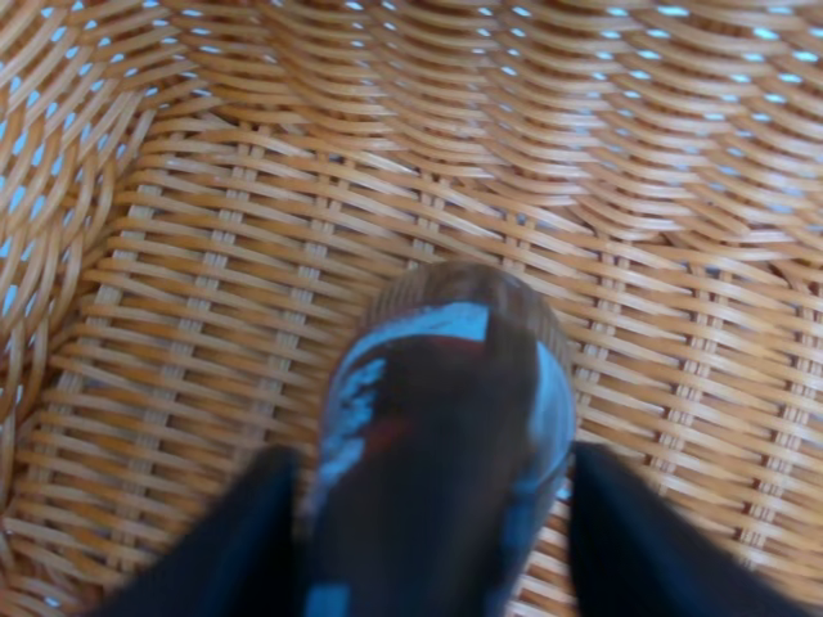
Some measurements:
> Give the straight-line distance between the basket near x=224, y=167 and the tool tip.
11.2 centimeters
